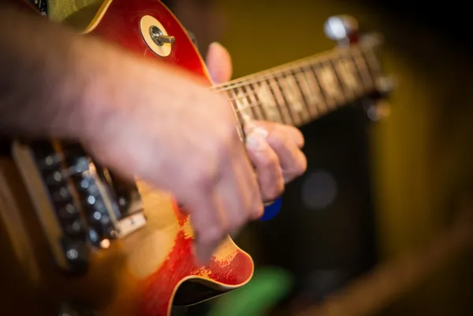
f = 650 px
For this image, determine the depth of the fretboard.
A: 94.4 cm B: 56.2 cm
A
